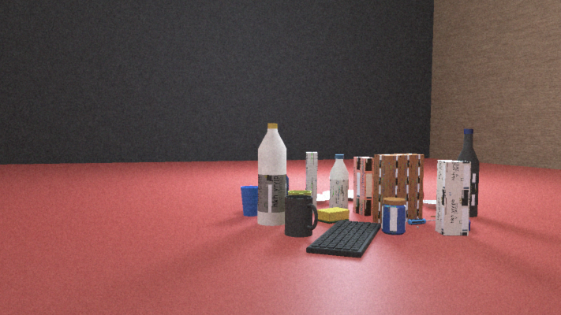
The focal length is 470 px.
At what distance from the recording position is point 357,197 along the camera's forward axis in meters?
1.638

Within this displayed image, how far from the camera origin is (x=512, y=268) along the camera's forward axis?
3.263ft

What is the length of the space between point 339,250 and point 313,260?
7.3 centimetres

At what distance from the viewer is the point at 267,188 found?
141.0 cm

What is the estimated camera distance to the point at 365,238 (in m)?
1.187

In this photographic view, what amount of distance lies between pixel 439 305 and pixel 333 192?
834 mm

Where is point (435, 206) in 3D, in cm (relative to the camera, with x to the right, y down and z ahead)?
(57.3, 18.3, 172.8)

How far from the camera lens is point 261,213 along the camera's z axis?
4.676 feet

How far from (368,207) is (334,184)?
0.138 m

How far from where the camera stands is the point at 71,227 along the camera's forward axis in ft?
4.453

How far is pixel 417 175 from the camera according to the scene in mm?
1512

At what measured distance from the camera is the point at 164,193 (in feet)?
6.947

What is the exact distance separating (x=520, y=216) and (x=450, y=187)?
487mm

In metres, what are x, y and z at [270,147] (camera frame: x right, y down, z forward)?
(-0.031, -0.029, 1.404)

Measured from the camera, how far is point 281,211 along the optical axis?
56.02 inches

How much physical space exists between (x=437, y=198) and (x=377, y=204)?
196mm

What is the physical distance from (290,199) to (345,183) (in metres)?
0.381

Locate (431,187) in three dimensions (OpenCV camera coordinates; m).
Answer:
(0.787, 0.159, 2.423)
